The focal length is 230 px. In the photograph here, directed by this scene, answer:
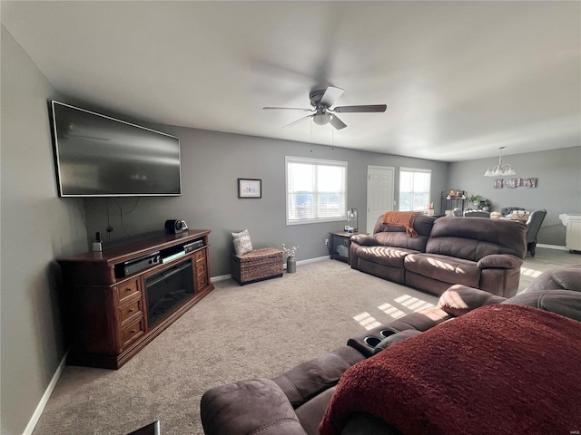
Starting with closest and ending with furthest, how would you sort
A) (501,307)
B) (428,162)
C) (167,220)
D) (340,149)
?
(501,307) < (167,220) < (340,149) < (428,162)

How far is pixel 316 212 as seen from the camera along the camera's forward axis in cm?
502

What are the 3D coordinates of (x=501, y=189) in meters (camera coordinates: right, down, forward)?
(6.33, -0.83, 6.79)

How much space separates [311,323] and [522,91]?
3.53m

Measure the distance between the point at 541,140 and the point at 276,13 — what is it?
6513 millimetres

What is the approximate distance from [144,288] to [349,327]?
7.01 ft

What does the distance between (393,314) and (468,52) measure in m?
2.63

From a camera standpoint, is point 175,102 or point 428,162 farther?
point 428,162

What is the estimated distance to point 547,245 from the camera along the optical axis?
598 cm

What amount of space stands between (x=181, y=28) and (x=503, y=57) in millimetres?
2568

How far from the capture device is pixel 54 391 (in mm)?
1677

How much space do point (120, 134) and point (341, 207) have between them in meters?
4.29

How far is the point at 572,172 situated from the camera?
5594mm

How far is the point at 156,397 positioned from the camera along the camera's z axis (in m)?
1.62

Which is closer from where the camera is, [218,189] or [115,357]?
[115,357]

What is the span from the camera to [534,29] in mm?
1591

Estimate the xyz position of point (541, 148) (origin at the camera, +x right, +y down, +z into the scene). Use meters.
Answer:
(6.32, -1.75, 5.71)

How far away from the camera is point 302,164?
15.6ft

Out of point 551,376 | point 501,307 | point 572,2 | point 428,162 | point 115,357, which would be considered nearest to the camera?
point 551,376

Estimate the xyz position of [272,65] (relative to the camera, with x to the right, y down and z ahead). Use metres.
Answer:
(-0.15, -1.31, 1.95)

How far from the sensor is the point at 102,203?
9.62ft

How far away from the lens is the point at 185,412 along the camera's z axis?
4.90 feet
